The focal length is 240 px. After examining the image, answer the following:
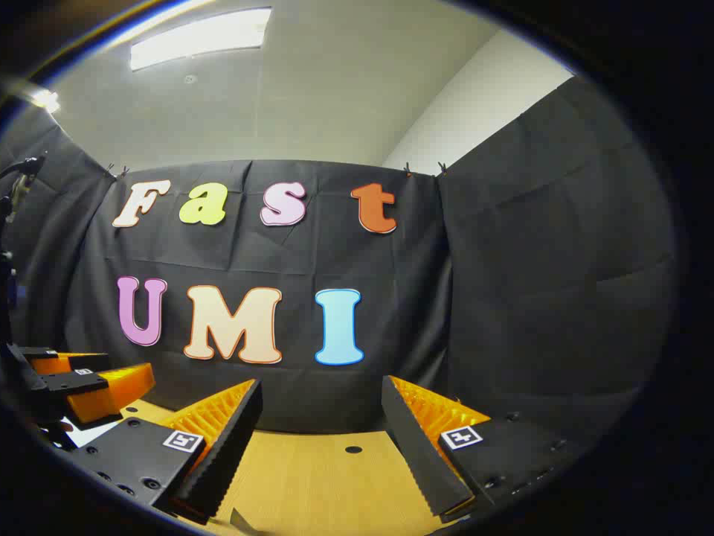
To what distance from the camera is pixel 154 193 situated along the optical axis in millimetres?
813

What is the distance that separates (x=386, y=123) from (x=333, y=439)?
274.8cm

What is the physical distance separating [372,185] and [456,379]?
105.6 cm

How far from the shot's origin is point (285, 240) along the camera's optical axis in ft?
2.95

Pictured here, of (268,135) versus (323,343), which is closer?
(323,343)

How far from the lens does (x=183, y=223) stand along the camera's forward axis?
2.633 ft

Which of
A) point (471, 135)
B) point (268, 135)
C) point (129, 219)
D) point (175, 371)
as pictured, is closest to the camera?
point (175, 371)

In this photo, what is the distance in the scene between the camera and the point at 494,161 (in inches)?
31.89

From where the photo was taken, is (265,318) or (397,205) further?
(397,205)

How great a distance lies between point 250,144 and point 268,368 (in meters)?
2.55

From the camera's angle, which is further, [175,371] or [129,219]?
[129,219]

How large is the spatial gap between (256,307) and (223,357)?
24.6 centimetres

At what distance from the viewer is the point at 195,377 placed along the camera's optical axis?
62.6cm

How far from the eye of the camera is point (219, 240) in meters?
0.82

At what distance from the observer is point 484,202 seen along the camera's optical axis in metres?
0.88

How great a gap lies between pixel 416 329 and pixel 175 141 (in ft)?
9.91

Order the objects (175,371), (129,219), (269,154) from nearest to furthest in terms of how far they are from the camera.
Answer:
(175,371)
(129,219)
(269,154)

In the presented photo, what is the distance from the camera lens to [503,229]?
78.6 cm

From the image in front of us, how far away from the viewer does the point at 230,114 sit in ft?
5.22

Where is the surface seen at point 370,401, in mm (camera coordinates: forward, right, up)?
(771, 68, -567)

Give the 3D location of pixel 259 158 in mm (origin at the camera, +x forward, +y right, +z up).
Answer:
(2379, -1107, 1497)

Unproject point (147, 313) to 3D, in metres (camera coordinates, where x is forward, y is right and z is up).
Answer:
(0.636, -0.793, -0.198)

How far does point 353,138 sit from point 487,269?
2.16m
